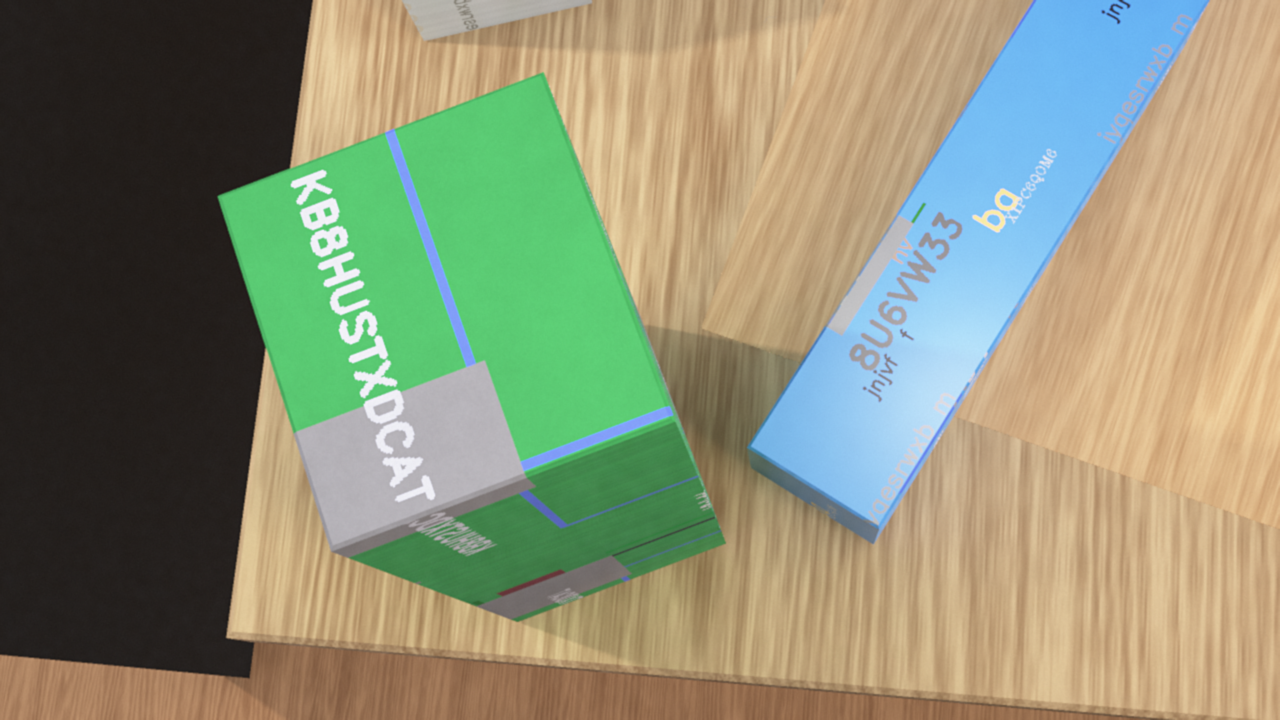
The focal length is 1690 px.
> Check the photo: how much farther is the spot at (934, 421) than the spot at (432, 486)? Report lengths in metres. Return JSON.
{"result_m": 0.158}
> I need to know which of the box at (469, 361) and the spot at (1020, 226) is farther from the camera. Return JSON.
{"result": "spot at (1020, 226)"}
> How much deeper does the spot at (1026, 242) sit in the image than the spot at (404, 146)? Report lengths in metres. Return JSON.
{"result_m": 0.152}
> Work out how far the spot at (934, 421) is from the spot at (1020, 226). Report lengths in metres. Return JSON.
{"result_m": 0.060}
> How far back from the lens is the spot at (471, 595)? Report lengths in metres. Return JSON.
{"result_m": 0.413}
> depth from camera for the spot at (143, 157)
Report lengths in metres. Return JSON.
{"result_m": 0.977}
